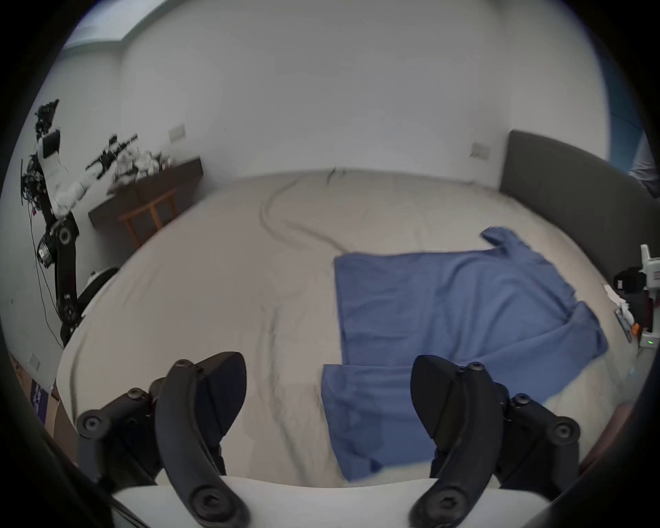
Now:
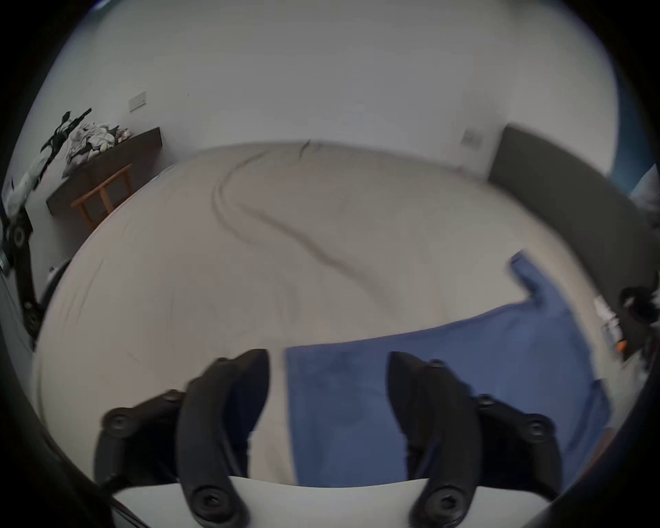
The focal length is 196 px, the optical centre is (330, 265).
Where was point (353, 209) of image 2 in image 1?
[367, 220]
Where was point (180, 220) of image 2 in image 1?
[239, 229]
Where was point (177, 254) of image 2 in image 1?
[241, 249]
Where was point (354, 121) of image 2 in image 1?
[371, 149]
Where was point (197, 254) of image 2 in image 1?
[257, 249]
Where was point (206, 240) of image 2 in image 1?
[262, 241]
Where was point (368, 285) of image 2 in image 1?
[373, 263]
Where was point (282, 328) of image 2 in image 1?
[316, 285]
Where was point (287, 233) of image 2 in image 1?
[320, 236]
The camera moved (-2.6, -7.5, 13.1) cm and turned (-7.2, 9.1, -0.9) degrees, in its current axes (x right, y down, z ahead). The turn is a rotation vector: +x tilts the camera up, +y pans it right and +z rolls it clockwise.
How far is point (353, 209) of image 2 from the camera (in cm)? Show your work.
Match in image 1: (367, 220)
Lens distortion: small
Without the rotation = (367, 220) rotated by (7.2, -9.1, 0.9) degrees = (337, 195)
Disparity in x = 337 − 353 = -16 px
Pixels from centre = 337 − 330 = 7 px
Depth = (focal length × move right − pixels from centre × move ahead) ÷ disparity = (196 × (-2.6) − 7 × 13.1) ÷ (-16) = (-509.6 − 91.7) ÷ (-16) = -601.3 ÷ (-16) = 37.6 cm
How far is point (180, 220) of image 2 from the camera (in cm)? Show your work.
Match in image 1: (239, 229)
Lens distortion: too large to triangulate
Estimated depth ≈ 32.2 cm
